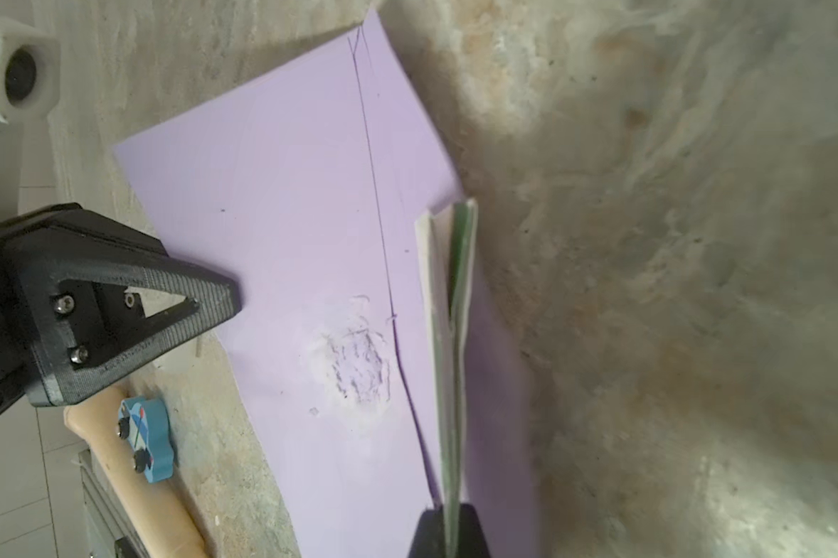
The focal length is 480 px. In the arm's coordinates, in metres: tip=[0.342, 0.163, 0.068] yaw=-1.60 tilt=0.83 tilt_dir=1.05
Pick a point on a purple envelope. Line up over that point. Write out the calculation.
Purple envelope: pixel (287, 181)
Spot straight below the gripper: (565, 440)
Gap right in the picture ≈ -0.107 m
Gap up in the picture ≈ 0.068 m
Picture right, in the arm's axes = (cos(yaw), sin(yaw)) = (cos(-1.60), sin(-1.60)) = (-0.029, -1.000)
Picture up, in the arm's axes = (-sin(yaw), cos(yaw)) = (1.000, -0.029)
Move = gap right × picture right + gap up × picture up = -0.107 × (-0.029, -1.000) + 0.068 × (1.000, -0.029) = (0.071, 0.105) m
New position = tip + move = (0.342, 0.163) + (0.071, 0.105) = (0.413, 0.268) m
Length of the move = √(0.071² + 0.105²) = 0.127 m
Lined up before moving (within 0.02 m)? 0.127 ≥ 0.02, so no
